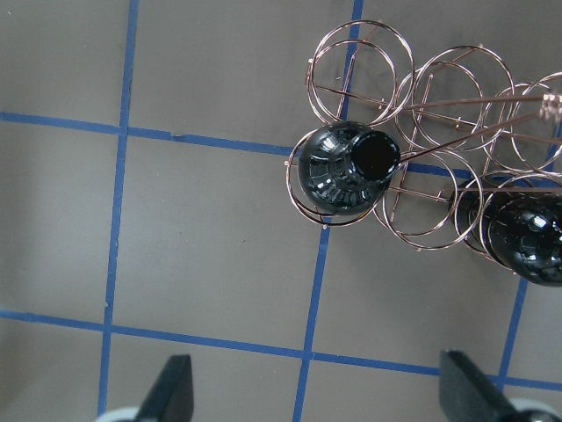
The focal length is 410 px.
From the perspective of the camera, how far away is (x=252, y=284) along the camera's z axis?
0.482 metres

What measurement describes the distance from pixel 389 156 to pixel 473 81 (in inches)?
11.39

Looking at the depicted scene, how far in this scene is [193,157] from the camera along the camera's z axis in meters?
0.463

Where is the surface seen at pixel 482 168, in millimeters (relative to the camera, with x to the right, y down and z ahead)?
(221, -45, 456)

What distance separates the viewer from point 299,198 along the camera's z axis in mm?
467

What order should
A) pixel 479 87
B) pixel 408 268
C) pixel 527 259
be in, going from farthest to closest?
1. pixel 408 268
2. pixel 479 87
3. pixel 527 259

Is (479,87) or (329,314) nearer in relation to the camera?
(479,87)

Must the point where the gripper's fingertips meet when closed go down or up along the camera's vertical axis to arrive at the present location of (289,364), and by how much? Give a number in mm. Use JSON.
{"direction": "down", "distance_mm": 130}

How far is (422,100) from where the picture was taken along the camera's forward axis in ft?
1.470

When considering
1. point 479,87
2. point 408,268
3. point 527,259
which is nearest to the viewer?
point 527,259

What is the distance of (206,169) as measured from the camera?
0.465 m

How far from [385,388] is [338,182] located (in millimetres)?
333

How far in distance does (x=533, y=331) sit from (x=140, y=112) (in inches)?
20.70

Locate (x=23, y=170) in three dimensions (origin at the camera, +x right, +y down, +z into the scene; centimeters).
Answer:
(-30.6, -4.5, 47.0)

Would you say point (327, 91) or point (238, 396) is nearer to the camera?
point (327, 91)

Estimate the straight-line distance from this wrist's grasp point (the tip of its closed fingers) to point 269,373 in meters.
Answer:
0.367

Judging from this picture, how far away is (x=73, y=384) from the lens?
50.6 centimetres

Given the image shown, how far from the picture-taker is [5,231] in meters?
0.481

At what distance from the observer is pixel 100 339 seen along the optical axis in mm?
496

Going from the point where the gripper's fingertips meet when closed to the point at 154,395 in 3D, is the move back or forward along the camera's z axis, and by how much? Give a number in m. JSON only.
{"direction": "back", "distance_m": 0.044}

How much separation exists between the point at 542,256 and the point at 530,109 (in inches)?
8.80

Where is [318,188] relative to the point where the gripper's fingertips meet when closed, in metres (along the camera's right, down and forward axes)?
(0.013, -0.075, 0.140)

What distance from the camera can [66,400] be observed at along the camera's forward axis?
0.509 m

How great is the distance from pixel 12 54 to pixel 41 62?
0.113 ft

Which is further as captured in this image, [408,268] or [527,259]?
[408,268]

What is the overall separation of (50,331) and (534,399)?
0.599m

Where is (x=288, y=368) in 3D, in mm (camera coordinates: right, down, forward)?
(3, 196, 495)
